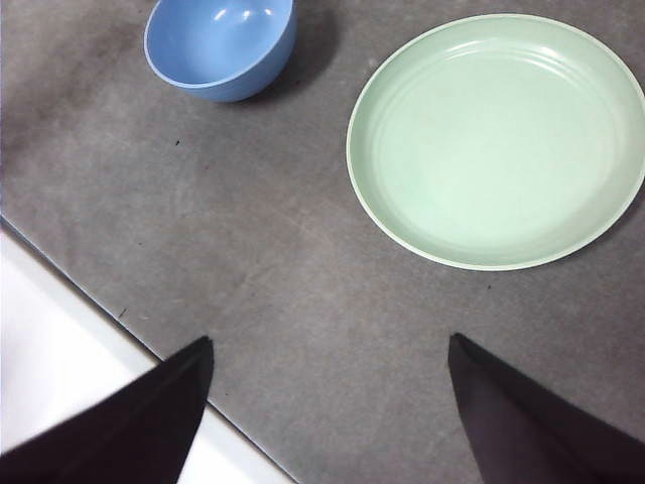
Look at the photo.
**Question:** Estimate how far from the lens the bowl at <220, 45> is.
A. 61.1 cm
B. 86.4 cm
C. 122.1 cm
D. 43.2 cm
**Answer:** D

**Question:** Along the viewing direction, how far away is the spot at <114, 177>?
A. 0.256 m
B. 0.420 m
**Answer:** B

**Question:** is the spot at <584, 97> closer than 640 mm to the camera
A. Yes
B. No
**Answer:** A

